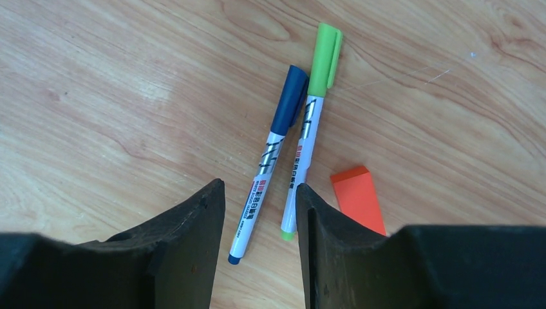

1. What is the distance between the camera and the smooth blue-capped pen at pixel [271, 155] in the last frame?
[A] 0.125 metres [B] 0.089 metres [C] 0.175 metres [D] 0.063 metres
C
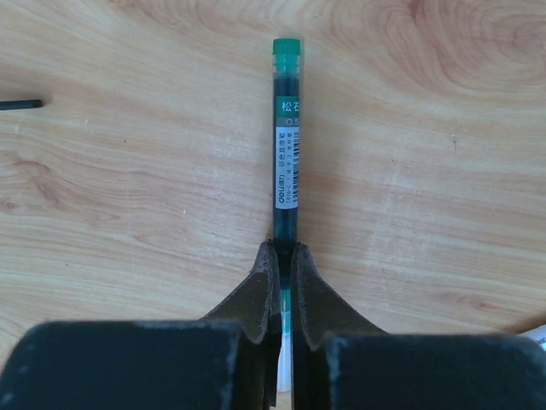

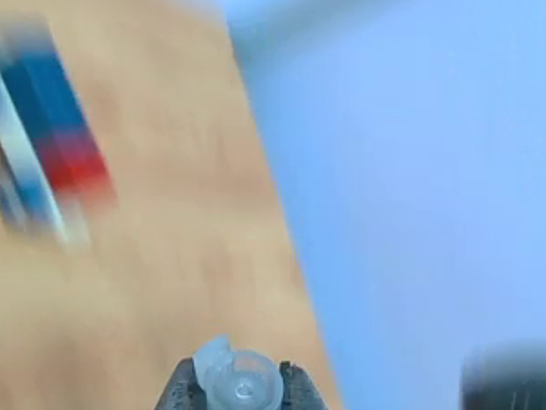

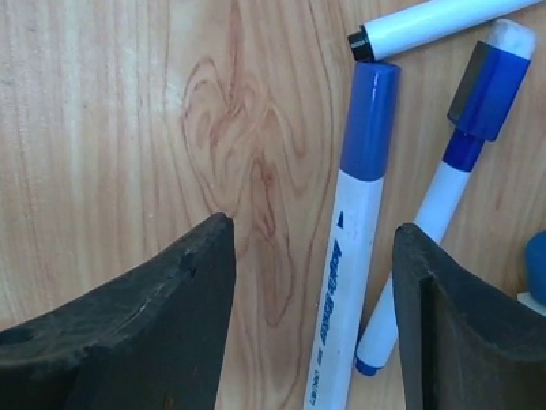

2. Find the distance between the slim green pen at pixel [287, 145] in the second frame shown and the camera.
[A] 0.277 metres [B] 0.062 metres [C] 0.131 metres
C
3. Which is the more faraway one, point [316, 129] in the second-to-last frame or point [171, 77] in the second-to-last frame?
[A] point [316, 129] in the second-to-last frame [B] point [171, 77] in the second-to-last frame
A
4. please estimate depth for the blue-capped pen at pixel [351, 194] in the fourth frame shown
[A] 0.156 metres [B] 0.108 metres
A
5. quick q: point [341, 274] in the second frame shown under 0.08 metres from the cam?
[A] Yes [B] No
B
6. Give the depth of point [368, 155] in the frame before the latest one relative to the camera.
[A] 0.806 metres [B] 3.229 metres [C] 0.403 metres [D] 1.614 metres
A
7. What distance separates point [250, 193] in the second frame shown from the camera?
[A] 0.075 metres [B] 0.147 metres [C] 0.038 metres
B
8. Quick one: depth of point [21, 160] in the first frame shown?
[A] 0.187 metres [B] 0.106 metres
A
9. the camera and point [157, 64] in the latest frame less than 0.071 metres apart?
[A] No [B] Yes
A
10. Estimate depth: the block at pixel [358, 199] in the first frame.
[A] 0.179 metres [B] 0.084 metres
A
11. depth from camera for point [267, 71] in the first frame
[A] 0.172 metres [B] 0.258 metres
A
